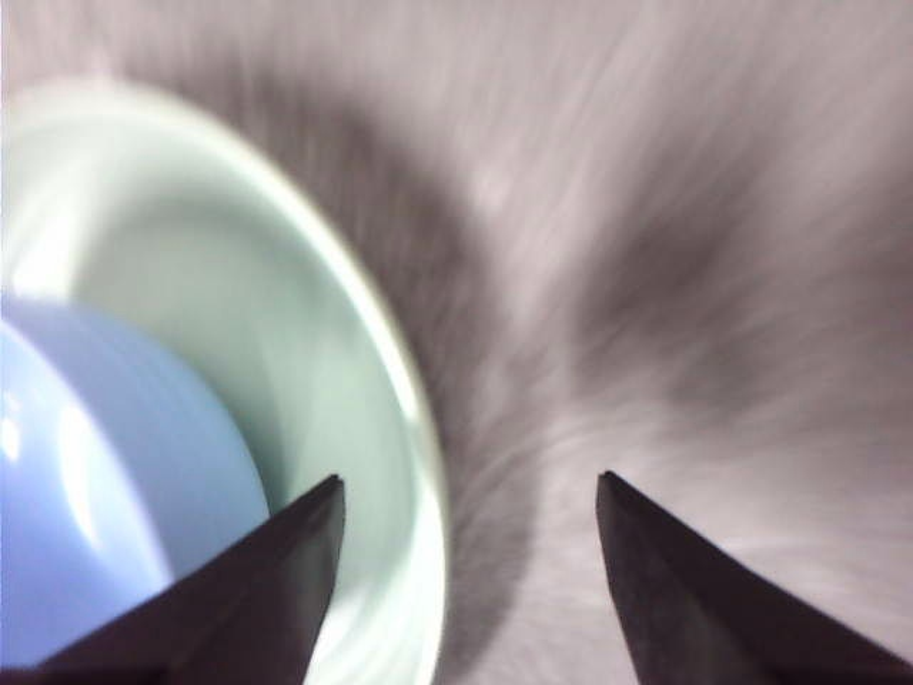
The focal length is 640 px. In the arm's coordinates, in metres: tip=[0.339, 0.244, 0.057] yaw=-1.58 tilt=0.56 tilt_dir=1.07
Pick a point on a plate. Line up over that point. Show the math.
Plate: at (144, 214)
Going straight down, the gripper lands at: (535, 453)
Gap right in the image: about -0.114 m
Gap up in the image: about 0.056 m
Image right, in the arm's axes = (cos(yaw), sin(yaw)) = (cos(-1.58), sin(-1.58)) = (-0.009, -1.000)
Image up, in the arm's axes = (-sin(yaw), cos(yaw)) = (1.000, -0.009)
Move = gap right * image right + gap up * image up = -0.114 * (-0.009, -1.000) + 0.056 * (1.000, -0.009) = (0.057, 0.113) m
Target = tip + move = (0.339, 0.244) + (0.057, 0.113) = (0.396, 0.357) m
Distance to move = sqrt(0.057^2 + 0.113^2) = 0.127 m
Lined up before moving (within 0.02 m)? 0.127 >= 0.02, so no
